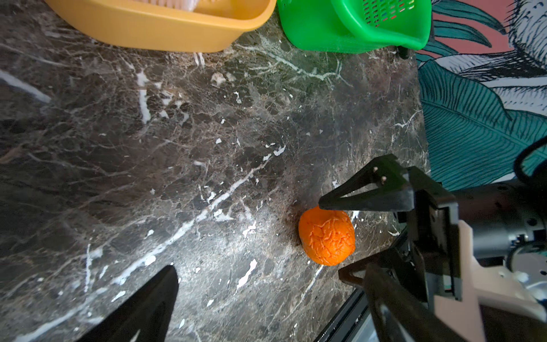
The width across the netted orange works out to 53 mm.
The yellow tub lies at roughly 110 mm from the camera.
